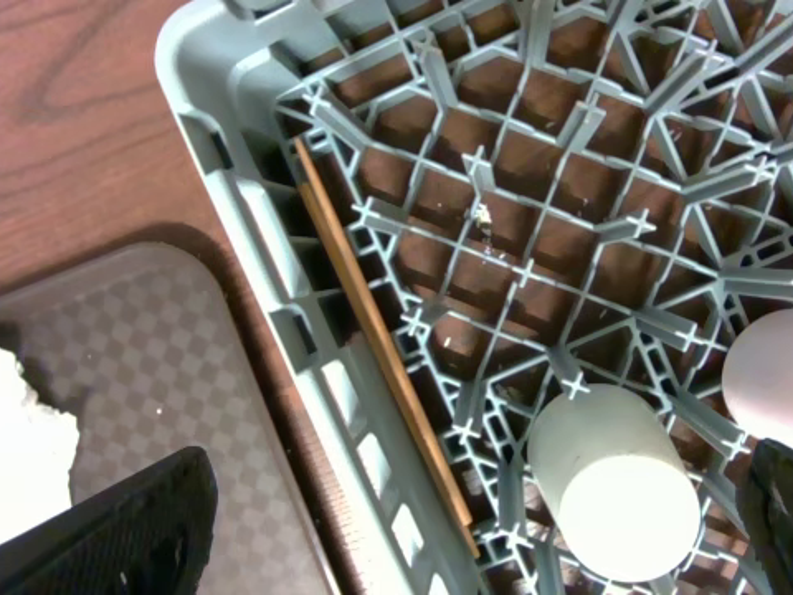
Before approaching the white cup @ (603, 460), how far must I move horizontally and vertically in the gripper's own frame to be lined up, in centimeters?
5.5 cm right and 8.2 cm down
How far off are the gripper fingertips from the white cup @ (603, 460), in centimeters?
around 14.2 cm
